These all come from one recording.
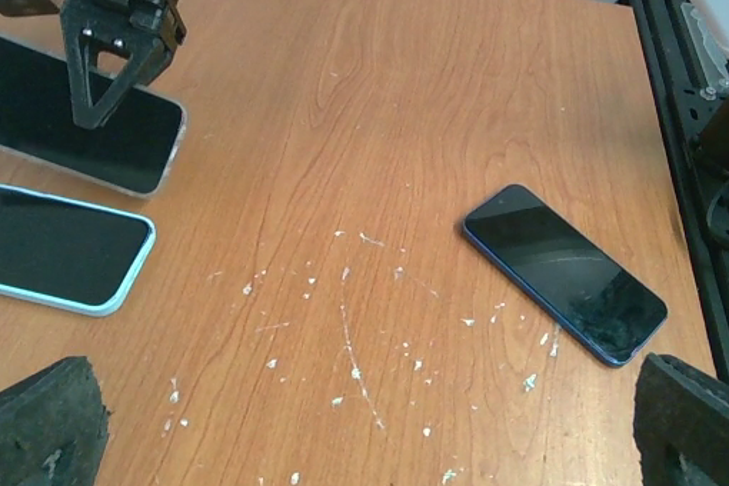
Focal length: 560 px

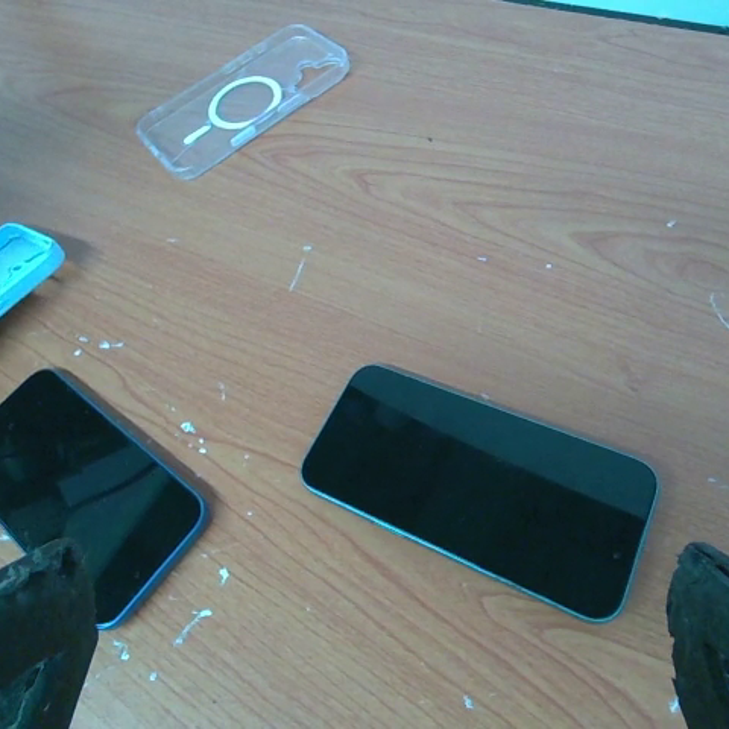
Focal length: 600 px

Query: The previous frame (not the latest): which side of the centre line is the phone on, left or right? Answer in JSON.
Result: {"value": "right"}
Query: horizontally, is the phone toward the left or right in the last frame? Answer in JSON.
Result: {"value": "right"}
